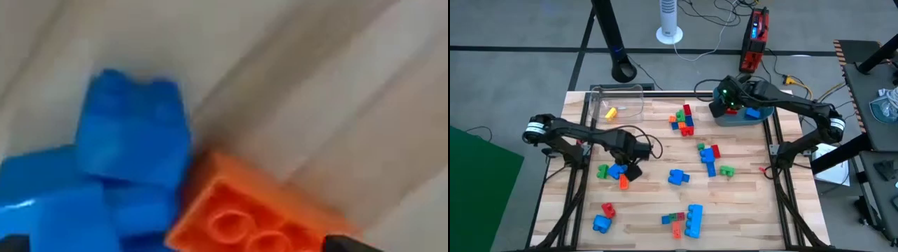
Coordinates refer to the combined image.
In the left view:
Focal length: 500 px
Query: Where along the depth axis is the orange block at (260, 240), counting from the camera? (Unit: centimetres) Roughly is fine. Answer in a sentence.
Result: The orange block at (260, 240) is at a depth of 17 cm.
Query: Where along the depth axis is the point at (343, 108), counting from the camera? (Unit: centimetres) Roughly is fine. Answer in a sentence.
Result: The point at (343, 108) is at a depth of 18 cm.
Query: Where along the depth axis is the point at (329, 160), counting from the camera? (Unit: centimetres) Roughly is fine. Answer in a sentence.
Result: The point at (329, 160) is at a depth of 19 cm.
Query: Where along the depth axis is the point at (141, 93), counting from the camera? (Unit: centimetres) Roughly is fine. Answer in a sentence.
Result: The point at (141, 93) is at a depth of 15 cm.
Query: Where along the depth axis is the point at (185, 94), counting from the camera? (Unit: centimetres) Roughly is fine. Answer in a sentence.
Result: The point at (185, 94) is at a depth of 17 cm.
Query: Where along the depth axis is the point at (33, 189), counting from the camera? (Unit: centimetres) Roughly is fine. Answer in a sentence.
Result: The point at (33, 189) is at a depth of 15 cm.
